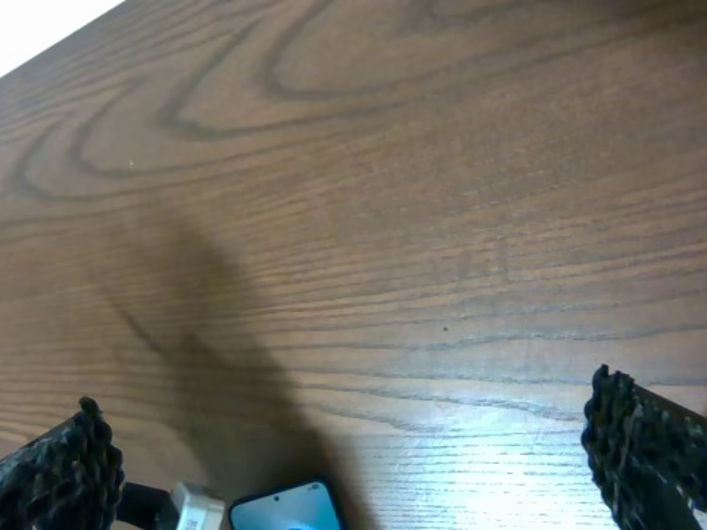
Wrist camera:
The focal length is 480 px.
Please determine whether the surface at [109, 483] is closer to the camera than the surface at [584, 153].
(A) No
(B) Yes
Answer:
(B)
Camera-to-surface at [385, 227] range?
(A) 191 mm
(B) 297 mm
Answer:
(B)
In this photo, does the surface at [681, 274] lie less than 100 mm from the point the shot was taken from?
(A) No
(B) Yes
Answer:
(A)
Which object lies further away from the lens, the surface at [706, 289] or the surface at [419, 193]?
(A) the surface at [706, 289]
(B) the surface at [419, 193]
Answer:
(B)
How long would a straight line from the surface at [109, 483] to the surface at [706, 289] be?
(A) 137 mm
(B) 971 mm
(C) 263 mm
(D) 505 mm
Answer:
(C)
Range to the surface at [533, 189]?
(A) 89 mm
(B) 261 mm
(C) 152 mm
(D) 52 mm
Answer:
(B)
